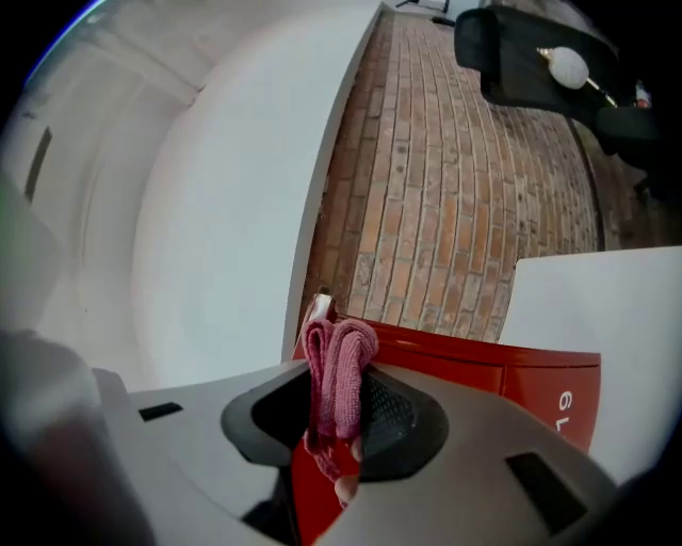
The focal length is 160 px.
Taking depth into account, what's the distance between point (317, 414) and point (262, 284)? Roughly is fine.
about 42 centimetres
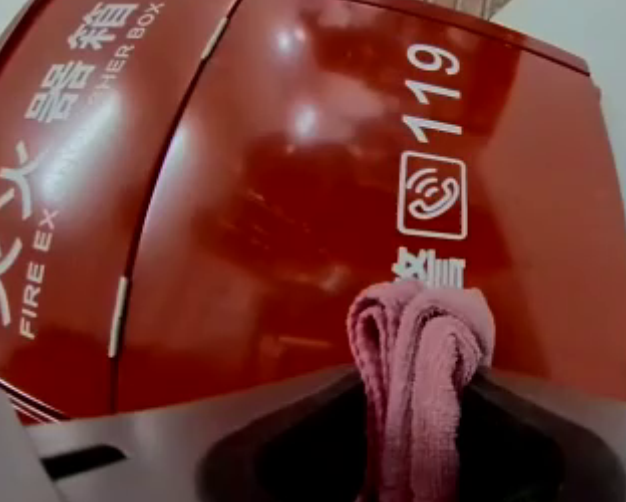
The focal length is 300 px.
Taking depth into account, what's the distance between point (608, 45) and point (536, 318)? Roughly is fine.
about 27 centimetres
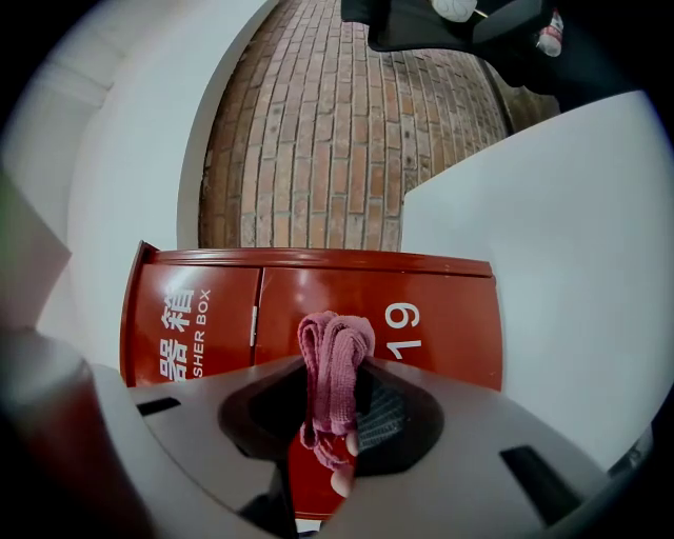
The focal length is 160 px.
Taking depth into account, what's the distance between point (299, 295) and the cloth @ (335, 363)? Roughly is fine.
about 9 centimetres
